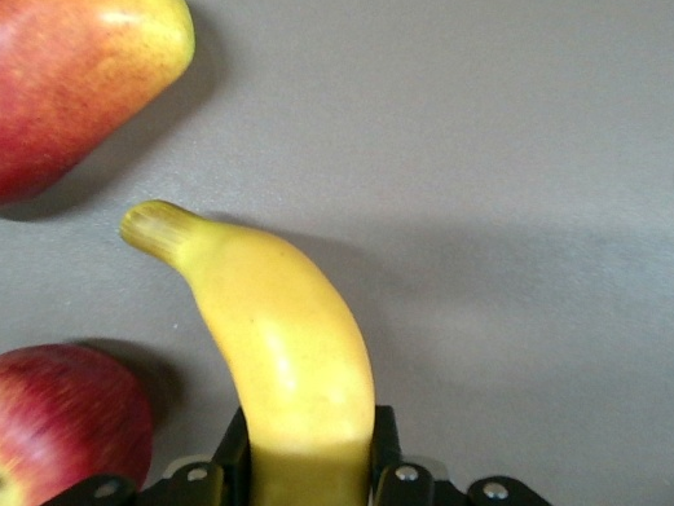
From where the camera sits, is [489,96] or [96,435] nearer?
[96,435]

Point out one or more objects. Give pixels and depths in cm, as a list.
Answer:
- apple [23, 445]: 13.8 cm
- banana [277, 350]: 13.0 cm

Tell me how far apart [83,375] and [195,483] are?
6.9cm

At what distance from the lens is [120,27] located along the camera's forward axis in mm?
152

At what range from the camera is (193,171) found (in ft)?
0.652

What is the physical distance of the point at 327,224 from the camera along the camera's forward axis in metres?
0.200

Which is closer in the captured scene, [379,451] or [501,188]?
[379,451]

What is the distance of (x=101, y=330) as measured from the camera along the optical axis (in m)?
0.200

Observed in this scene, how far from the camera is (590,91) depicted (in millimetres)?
200

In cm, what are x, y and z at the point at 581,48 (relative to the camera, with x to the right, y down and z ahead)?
(9.8, -8.2, 19.9)

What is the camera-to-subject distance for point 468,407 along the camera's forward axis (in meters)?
0.202

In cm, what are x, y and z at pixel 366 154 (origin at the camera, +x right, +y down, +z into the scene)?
(1.2, -3.9, 19.9)

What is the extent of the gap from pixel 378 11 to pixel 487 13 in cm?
4.3

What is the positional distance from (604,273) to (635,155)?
0.162ft

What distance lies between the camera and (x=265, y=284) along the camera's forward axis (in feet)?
0.446

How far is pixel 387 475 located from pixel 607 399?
5.20 inches

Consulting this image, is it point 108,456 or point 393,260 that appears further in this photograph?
point 393,260

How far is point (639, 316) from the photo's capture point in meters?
0.202
